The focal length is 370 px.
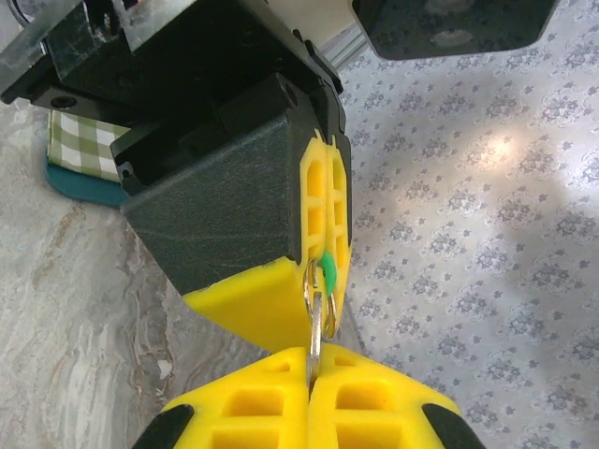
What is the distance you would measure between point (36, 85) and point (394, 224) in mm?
710

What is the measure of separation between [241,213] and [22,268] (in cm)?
39.6

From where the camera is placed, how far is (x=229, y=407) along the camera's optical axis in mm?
68

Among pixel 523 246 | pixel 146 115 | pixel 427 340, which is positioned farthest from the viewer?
pixel 427 340

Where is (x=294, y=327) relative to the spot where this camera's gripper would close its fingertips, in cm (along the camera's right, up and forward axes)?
(-0.3, 0.7, 0.8)

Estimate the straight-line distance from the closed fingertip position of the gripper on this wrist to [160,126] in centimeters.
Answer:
7.7

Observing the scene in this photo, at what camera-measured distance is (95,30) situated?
7.5 cm

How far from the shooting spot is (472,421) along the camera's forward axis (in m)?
0.625

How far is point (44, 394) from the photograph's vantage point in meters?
0.339

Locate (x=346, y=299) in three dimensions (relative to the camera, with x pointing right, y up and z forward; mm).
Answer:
(100, -164, 799)

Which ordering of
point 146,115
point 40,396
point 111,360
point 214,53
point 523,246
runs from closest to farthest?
point 214,53, point 146,115, point 40,396, point 111,360, point 523,246

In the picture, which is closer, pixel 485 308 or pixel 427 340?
pixel 485 308

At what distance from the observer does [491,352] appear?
24.24 inches

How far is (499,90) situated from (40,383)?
775 mm

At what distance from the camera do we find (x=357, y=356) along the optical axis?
81mm

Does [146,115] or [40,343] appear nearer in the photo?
[146,115]

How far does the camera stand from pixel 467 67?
0.681 m

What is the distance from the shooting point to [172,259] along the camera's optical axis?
98 millimetres

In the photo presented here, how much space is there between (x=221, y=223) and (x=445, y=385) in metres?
0.697

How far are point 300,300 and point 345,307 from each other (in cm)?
71.2

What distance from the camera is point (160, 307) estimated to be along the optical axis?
463 millimetres

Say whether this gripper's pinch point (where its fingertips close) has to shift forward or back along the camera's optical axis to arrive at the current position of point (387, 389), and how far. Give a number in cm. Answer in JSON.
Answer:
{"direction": "back", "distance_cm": 2.5}

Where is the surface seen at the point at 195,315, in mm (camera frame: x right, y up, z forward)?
(-143, -123, 494)

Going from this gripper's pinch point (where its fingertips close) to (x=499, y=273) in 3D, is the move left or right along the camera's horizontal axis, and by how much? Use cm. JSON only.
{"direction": "right", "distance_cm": 33.8}

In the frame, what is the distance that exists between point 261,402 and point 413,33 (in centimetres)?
10.3

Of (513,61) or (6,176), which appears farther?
(513,61)

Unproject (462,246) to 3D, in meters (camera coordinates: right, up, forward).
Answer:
(0.294, -0.039, 0.661)
